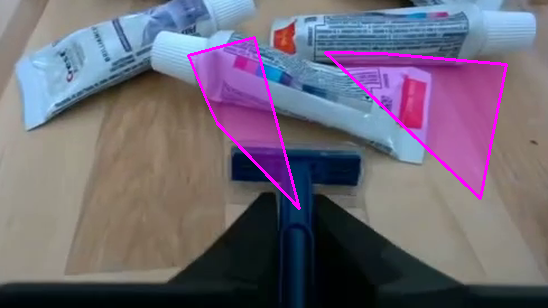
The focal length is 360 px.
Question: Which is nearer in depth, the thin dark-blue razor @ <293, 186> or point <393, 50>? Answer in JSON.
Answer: {"result": "thin dark-blue razor @ <293, 186>"}

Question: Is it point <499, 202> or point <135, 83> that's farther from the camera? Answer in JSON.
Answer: {"result": "point <135, 83>"}

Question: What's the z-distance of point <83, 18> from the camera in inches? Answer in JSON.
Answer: {"result_in": 6.6}

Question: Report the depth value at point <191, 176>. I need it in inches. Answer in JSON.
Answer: {"result_in": 4.7}

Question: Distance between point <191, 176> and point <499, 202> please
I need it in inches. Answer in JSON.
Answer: {"result_in": 3.8}

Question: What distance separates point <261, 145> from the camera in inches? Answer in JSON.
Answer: {"result_in": 4.9}

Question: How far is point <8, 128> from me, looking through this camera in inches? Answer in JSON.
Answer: {"result_in": 5.1}

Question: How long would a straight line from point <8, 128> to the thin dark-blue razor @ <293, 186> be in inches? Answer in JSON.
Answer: {"result_in": 4.3}

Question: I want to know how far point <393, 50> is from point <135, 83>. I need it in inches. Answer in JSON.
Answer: {"result_in": 4.1}

